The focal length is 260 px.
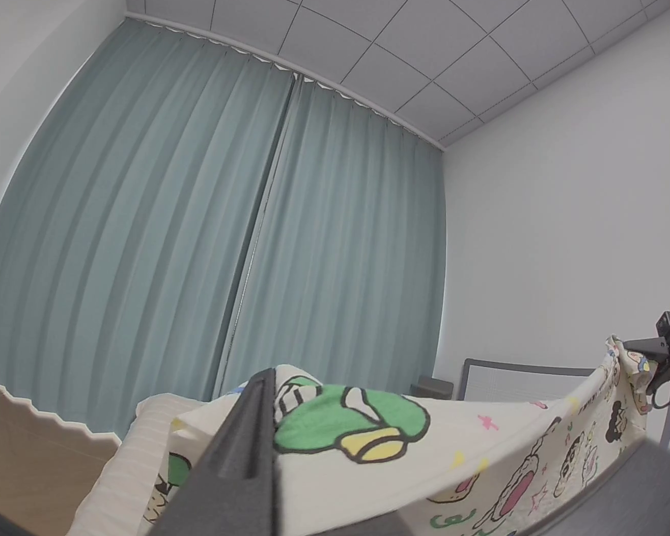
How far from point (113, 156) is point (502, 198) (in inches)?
111.72

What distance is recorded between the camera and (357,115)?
2.15 metres

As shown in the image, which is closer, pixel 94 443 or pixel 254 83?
pixel 94 443

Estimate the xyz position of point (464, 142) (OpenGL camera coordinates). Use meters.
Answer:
(1.359, 1.209, -2.427)

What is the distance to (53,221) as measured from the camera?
93.2 centimetres

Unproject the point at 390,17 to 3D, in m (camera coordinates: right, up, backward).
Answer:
(0.481, 1.686, -1.357)

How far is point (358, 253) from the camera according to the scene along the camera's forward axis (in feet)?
6.35

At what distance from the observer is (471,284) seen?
2.11 metres

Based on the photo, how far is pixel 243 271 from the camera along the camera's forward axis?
148.0 centimetres

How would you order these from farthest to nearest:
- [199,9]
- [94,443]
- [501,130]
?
1. [501,130]
2. [199,9]
3. [94,443]

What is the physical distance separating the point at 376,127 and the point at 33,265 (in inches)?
110.40

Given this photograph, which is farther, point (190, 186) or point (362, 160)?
point (362, 160)

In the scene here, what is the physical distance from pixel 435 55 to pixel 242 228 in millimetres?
1939

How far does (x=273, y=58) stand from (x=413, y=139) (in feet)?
5.08

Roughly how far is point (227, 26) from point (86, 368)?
2.60m

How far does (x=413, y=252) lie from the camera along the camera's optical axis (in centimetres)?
222.2

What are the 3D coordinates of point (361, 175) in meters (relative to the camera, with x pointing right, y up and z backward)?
(0.225, 0.731, -2.049)

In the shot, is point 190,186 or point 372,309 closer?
point 190,186

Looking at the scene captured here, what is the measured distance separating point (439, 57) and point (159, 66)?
2.14m

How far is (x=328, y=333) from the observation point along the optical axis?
174.4 cm

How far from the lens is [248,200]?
1552mm

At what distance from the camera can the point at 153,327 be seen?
121.6 cm

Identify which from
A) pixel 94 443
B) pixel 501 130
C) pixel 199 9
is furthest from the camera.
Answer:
pixel 501 130
